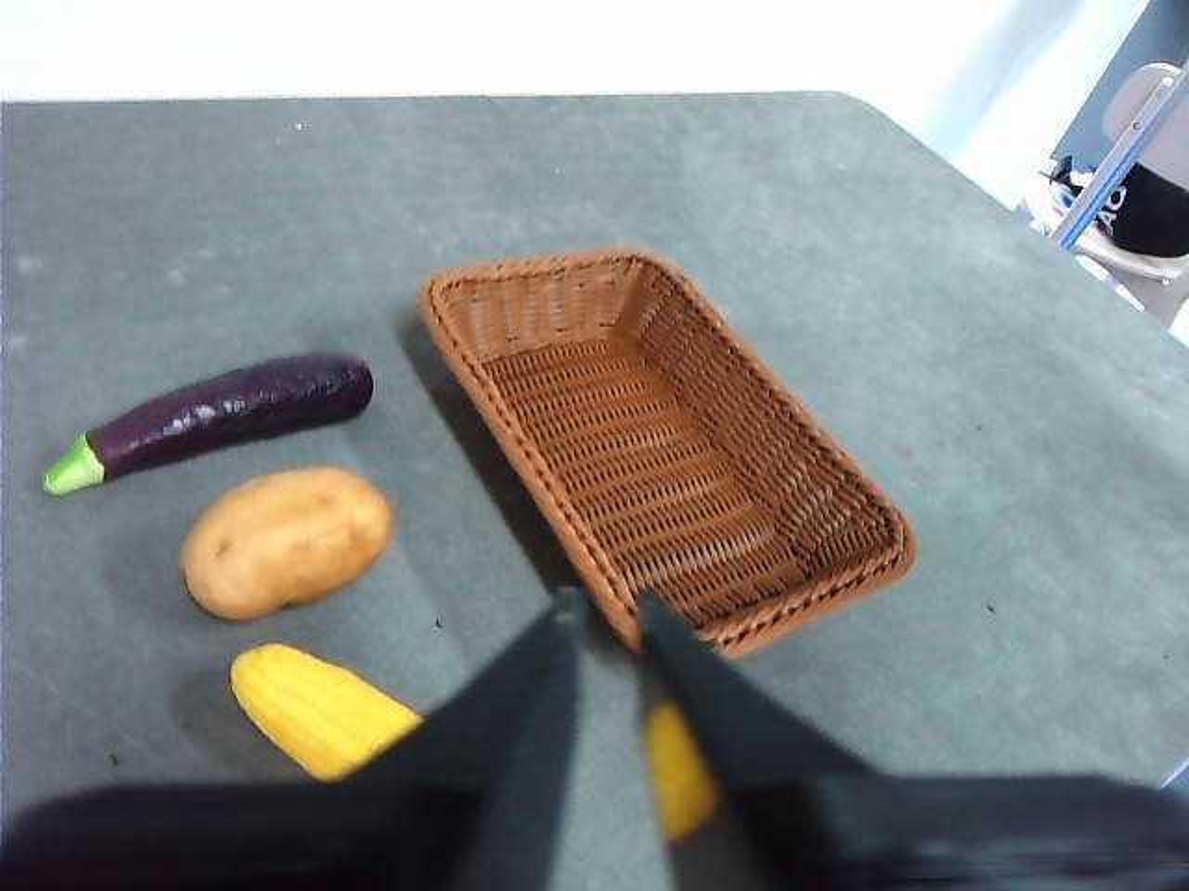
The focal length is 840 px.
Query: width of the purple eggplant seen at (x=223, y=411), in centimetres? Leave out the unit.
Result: 4
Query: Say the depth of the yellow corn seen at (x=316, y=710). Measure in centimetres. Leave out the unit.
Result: 34
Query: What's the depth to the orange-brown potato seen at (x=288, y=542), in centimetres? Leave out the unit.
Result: 38
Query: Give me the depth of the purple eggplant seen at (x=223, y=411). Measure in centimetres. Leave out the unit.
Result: 44
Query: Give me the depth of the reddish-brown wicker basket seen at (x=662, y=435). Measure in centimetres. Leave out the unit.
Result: 56
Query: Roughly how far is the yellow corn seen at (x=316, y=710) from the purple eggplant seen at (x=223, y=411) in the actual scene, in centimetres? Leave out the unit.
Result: 18
